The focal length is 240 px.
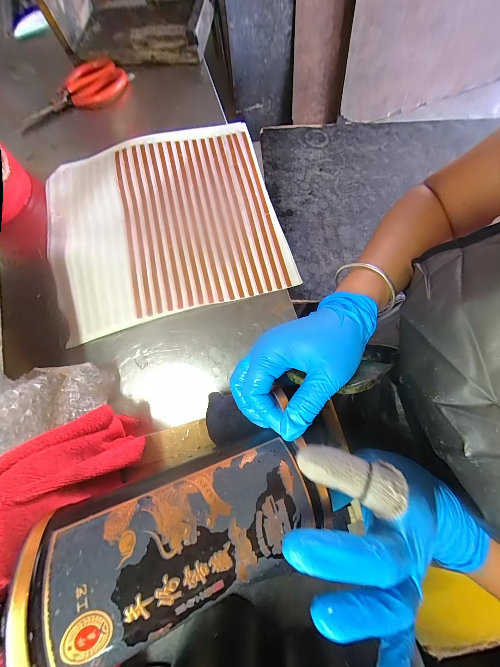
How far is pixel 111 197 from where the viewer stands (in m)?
0.339

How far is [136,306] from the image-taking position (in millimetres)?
297

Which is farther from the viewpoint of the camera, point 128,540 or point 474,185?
point 474,185

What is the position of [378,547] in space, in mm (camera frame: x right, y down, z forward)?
(69, 115, 129)

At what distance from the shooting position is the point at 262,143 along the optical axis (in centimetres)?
76.2

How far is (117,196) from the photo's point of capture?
13.32 inches

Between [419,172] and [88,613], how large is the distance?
1.099m

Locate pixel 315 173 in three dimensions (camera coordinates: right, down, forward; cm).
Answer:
(20.1, -49.4, 74.3)

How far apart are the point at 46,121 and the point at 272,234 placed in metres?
0.432

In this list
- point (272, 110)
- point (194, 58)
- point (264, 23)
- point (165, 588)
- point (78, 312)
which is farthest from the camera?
point (272, 110)

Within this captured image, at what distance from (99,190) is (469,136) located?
1.126m

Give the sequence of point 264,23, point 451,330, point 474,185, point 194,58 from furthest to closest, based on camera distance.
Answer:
1. point 264,23
2. point 194,58
3. point 474,185
4. point 451,330

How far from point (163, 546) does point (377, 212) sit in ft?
2.771

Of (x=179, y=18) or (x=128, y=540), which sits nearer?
(x=128, y=540)

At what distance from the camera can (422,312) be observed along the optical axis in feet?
0.622

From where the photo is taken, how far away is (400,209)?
249 millimetres

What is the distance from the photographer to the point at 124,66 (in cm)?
41.2

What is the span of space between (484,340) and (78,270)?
41.6 cm

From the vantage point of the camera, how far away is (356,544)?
0.129 m

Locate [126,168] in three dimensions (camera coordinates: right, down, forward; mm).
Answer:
(-175, -233, 342)

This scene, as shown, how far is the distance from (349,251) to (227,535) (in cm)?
69.5

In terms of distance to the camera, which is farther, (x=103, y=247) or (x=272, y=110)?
(x=272, y=110)

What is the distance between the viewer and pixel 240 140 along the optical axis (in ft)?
1.192
